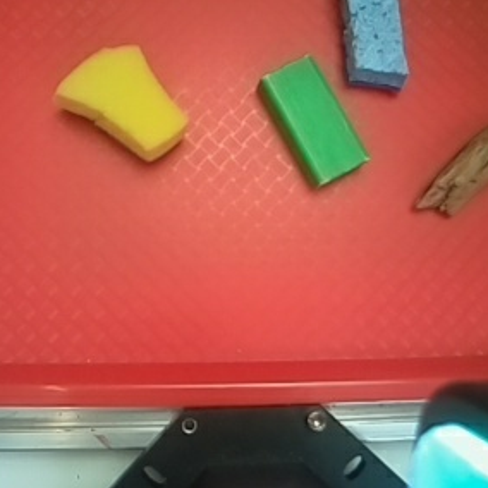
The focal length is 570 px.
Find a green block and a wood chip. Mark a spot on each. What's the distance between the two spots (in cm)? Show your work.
Green block: at (313, 119), depth ≈ 28.2 cm
Wood chip: at (471, 170), depth ≈ 28.2 cm
Difference in the image plane ≈ 8.4 cm
Depth difference = 28.2 - 28.2 = 0.0 cm
Distance = √(difference in the image plane² + depth difference²) = √(8.4² + 0.0²) = 8.4 cm
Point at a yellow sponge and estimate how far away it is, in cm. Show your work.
Location: (121, 102)
Edge pixels: (86, 59), (156, 159)
Apparent size = √((156 - 86)² + (159 - 59)²) = 122 px
True size ≈ 5.8 cm
Depth = focal length · true size / apparent size = 570 · 5.8 / 122 = 27.1 cm
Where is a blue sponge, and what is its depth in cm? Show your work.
Location: (370, 18)
Edge pixels: (344, 21), (400, 17)
Apparent size = √((400 - 344)² + (21 - 17)²) = 56 px
True size ≈ 3.0 cm
Depth = focal length · true size / apparent size = 570 · 3.0 / 56 = 30.5 cm
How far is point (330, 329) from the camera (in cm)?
28.4
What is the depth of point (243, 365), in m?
0.279
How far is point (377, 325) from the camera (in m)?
0.285
